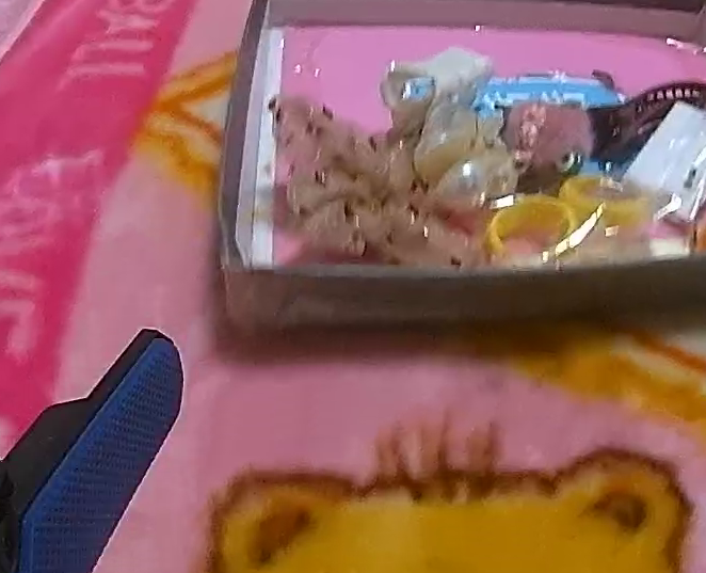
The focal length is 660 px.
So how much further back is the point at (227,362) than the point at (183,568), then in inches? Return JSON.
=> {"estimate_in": 1.9}
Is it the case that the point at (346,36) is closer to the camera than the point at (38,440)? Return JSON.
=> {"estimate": false}
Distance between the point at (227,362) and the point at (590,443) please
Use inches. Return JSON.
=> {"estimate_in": 5.1}
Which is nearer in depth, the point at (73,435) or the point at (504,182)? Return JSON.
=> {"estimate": "point at (73,435)"}
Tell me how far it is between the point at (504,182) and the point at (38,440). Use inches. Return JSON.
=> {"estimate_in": 8.7}
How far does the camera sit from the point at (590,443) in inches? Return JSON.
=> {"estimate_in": 8.4}
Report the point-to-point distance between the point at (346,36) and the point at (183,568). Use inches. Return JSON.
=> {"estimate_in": 11.7}
